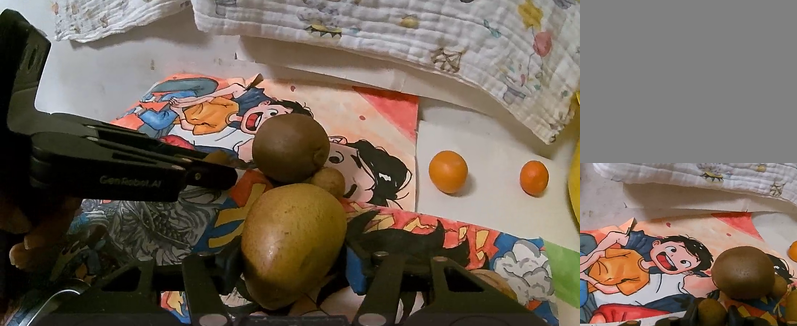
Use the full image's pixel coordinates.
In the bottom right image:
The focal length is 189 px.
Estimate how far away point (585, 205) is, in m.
0.207
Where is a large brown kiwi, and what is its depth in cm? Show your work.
Pixel: (742, 272)
Opposite edges: (711, 272), (774, 272)
Apparent size = 774 - 711 = 63 px
True size ≈ 6.7 cm
Distance = focal length × true size / apparent size = 189 × 6.7 / 63 = 20.1 cm
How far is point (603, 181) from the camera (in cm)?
19.9
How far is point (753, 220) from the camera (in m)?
0.351
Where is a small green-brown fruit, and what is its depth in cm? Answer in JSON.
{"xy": [712, 315], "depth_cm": 13.9}
